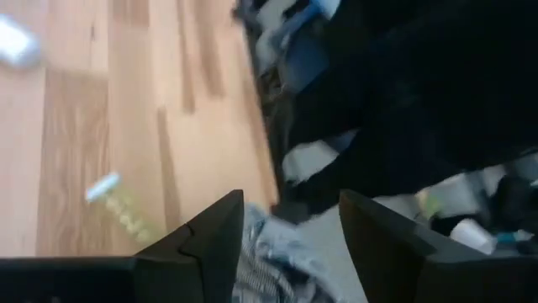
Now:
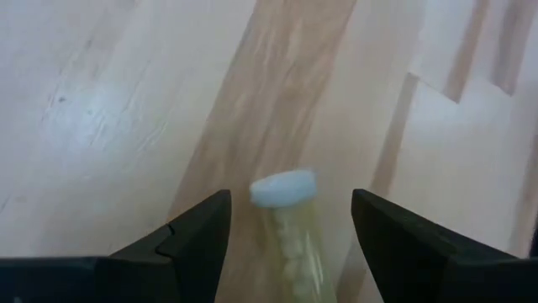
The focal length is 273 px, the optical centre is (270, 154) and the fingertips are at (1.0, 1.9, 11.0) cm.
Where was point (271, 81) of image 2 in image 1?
[73, 141]
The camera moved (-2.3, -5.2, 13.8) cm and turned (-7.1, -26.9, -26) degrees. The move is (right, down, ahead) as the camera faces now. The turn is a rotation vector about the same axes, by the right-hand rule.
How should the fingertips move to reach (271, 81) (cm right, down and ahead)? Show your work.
Match in image 1: (73, 141)
Lens distortion: small, but the shift is too small to rely on once the turn is undone
Estimated depth ≈ 12.9 cm
Right of the camera = (x − centre x) × depth ÷ focal length = (271 − 270) × 12.9 ÷ 273 = 0.0 cm
Down from the camera = (y − centre y) × depth ÷ focal length = (81 − 154) × 12.9 ÷ 273 = -3.4 cm
From the fingertips = (right, down, depth) − fingertips = (0.0, -3.4, 12.9) − (1.0, 1.9, 11.0) = (-1.0, -5.3, 1.9) cm
Between the fingers? no
